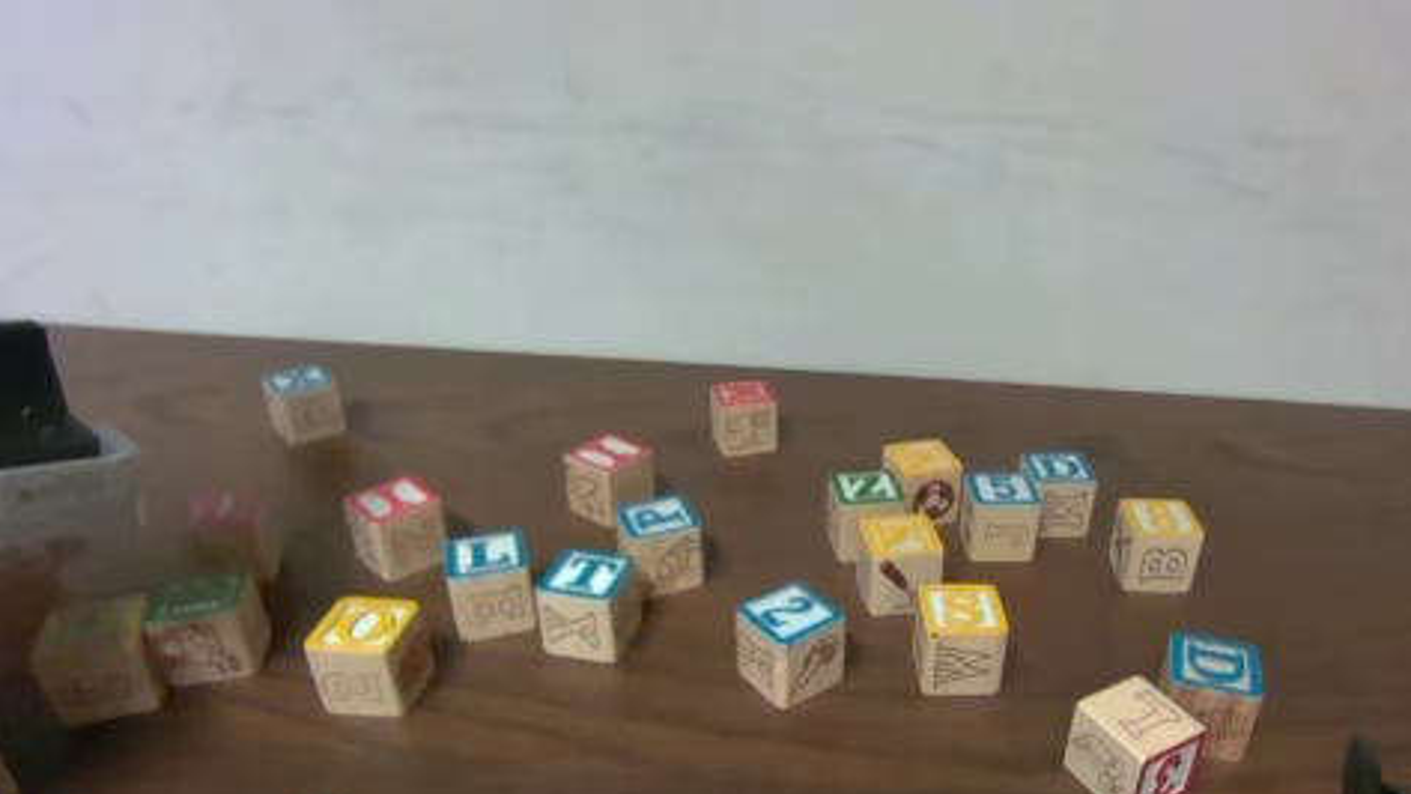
[request] If you kept only the pixel columns with index above width / 2, would the wooden cube seen at (1132, 759) still be visible?
(A) no
(B) yes
[reply] B
[request] Turn the image upside down: which of the yellow-faced cube seen at (1158, 535) or the wooden cube seen at (1132, 759) would now appear higher?
(A) the wooden cube
(B) the yellow-faced cube
[reply] A
